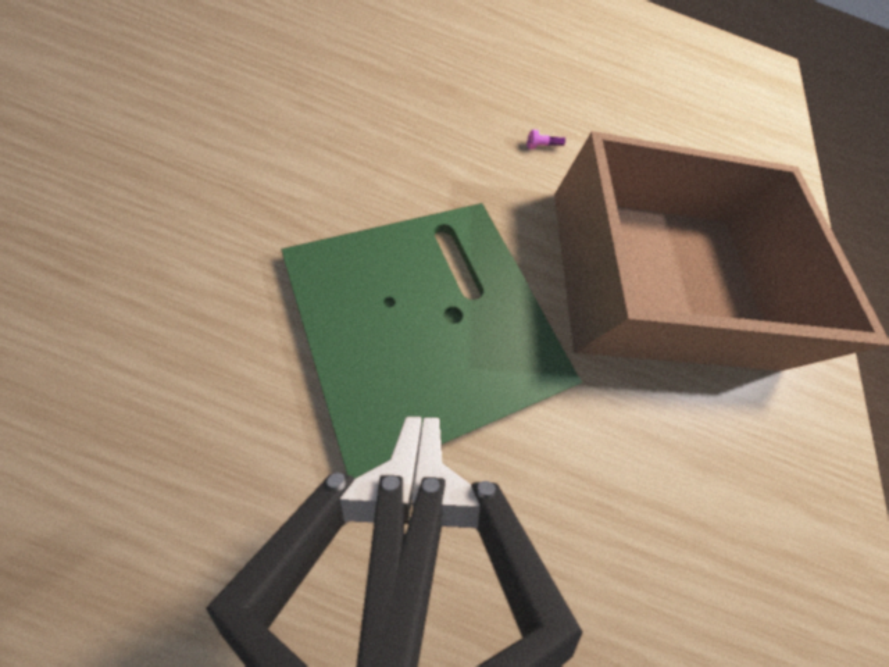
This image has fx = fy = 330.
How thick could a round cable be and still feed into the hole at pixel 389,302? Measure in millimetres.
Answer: 8 millimetres.
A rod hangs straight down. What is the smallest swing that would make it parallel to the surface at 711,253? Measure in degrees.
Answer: 90°.
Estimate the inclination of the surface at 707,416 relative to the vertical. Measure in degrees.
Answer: 90°.
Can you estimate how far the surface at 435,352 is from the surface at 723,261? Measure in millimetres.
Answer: 262 millimetres.
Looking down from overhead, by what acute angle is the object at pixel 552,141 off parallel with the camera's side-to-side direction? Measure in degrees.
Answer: 5°.
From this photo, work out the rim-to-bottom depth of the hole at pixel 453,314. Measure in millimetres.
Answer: 7 millimetres.
